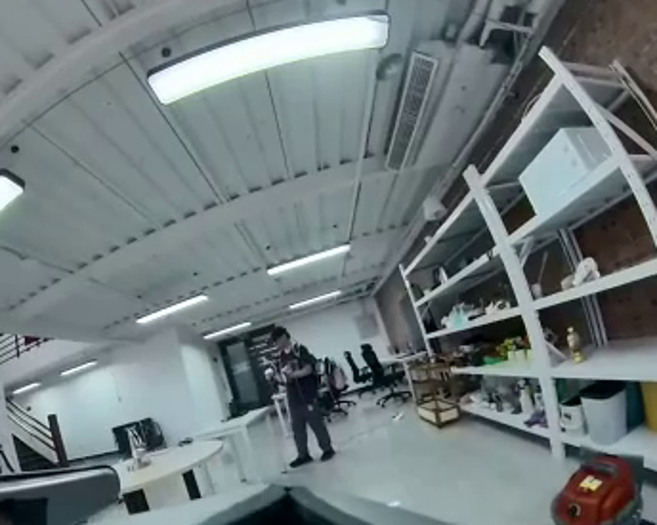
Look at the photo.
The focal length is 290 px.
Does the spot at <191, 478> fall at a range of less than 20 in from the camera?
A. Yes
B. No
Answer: B.
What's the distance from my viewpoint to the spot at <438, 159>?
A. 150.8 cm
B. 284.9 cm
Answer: B.
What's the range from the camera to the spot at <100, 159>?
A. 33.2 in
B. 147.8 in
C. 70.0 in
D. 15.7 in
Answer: C.
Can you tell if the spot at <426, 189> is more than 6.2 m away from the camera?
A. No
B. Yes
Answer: A.
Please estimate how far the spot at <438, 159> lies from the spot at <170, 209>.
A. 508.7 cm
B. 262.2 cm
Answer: B.
